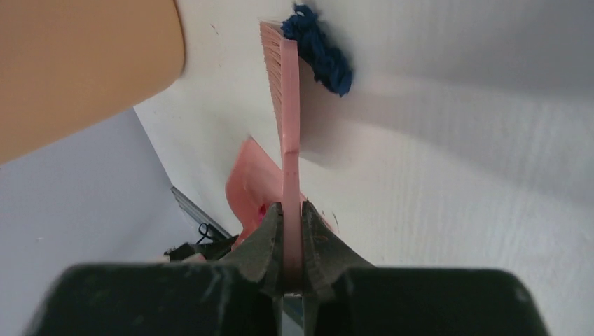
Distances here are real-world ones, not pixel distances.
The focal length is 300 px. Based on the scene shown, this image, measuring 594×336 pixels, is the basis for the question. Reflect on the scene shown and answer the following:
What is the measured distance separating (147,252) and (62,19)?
0.795 m

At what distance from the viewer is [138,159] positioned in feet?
2.550

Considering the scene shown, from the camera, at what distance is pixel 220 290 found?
0.032 meters

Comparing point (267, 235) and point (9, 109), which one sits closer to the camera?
point (267, 235)

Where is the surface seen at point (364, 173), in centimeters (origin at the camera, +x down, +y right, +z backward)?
(0.3, 5.1, -23.2)

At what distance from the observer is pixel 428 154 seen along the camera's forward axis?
18.0cm

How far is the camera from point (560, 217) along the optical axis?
0.474ft

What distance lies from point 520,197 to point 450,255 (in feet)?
0.243

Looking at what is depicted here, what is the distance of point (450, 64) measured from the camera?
0.144 metres

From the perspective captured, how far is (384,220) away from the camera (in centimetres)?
24.3

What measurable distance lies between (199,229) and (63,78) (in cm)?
64.2

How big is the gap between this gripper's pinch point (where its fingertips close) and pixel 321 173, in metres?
0.127

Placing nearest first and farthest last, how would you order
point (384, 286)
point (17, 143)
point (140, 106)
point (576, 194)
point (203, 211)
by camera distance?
point (384, 286) < point (576, 194) < point (17, 143) < point (140, 106) < point (203, 211)

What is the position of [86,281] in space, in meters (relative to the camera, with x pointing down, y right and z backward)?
(0.012, -0.023, -0.033)

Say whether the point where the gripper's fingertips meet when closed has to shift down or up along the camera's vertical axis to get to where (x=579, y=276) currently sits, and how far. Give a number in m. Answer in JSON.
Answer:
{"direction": "down", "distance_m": 0.036}

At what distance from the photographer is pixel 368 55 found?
0.574ft

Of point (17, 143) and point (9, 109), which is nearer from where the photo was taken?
point (9, 109)

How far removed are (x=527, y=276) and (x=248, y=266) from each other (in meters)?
0.183

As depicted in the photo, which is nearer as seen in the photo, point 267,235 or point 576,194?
point 267,235

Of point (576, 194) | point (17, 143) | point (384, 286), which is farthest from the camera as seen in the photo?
point (17, 143)

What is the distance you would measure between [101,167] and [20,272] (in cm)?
28.7

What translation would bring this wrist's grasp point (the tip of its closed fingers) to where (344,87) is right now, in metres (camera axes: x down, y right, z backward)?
(-0.071, 0.031, -0.042)

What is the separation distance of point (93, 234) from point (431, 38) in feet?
2.884

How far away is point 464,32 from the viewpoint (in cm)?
13.3

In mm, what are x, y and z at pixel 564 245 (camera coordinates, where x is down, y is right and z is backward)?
(37, 134, -150)

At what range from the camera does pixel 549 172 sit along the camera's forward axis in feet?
0.451

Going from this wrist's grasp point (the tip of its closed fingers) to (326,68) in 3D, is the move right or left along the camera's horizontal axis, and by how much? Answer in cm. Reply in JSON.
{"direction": "right", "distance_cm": 1.9}
